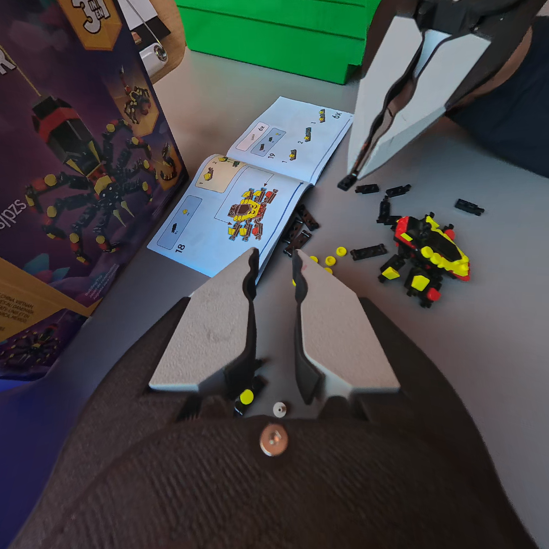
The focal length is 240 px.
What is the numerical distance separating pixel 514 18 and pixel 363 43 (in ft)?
0.593

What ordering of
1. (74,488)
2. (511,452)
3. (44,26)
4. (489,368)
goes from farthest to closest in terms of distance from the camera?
(489,368)
(511,452)
(44,26)
(74,488)

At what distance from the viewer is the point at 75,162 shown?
0.452ft

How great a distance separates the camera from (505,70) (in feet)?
0.602

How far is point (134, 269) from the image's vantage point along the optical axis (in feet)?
0.645

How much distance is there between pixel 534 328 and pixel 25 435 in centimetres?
33.6

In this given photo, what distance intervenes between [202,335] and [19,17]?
156 mm

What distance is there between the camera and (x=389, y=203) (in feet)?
0.709

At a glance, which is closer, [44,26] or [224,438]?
[224,438]

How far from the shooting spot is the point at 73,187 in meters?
0.141

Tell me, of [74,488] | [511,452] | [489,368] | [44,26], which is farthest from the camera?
[489,368]

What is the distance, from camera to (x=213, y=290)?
9.8cm

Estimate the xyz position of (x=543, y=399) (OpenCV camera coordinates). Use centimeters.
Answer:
(16.4, 7.6, 14.5)

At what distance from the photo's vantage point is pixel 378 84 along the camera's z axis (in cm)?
16.3

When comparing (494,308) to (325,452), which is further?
(494,308)

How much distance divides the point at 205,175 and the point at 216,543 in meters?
0.235

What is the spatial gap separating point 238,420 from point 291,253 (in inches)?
5.99

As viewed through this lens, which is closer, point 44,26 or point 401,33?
point 44,26

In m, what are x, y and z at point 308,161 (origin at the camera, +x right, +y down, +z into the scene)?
(0.035, -0.118, 0.245)

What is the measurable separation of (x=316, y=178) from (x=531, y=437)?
23.8cm

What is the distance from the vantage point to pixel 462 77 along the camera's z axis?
147 mm

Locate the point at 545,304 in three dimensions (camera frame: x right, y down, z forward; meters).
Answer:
(0.197, 0.021, 0.173)

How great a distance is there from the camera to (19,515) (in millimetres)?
128
